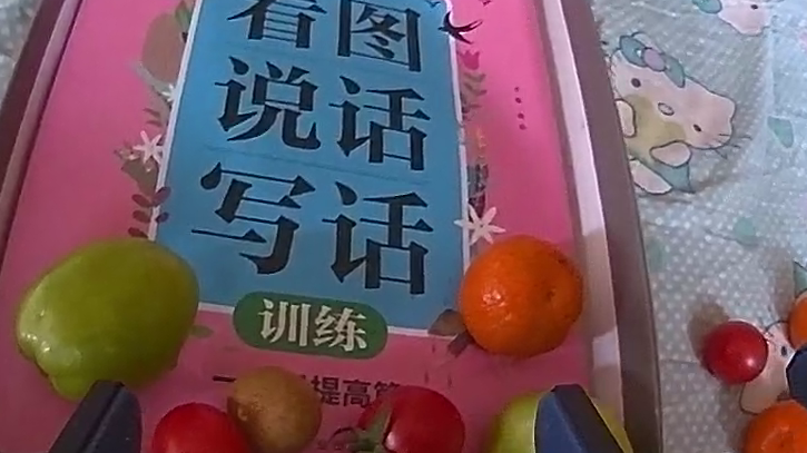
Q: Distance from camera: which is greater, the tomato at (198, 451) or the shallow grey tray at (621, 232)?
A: Probably the shallow grey tray.
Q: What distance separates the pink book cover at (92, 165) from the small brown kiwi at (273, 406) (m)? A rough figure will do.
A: Straight line: 0.11 metres.
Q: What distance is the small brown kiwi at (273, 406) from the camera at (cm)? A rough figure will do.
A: I'd say 19 centimetres.
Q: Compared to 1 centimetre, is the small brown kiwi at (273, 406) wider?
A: Yes.
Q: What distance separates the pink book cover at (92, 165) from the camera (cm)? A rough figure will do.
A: 23 centimetres, roughly.
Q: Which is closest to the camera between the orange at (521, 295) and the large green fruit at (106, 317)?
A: The nearer one is the large green fruit.
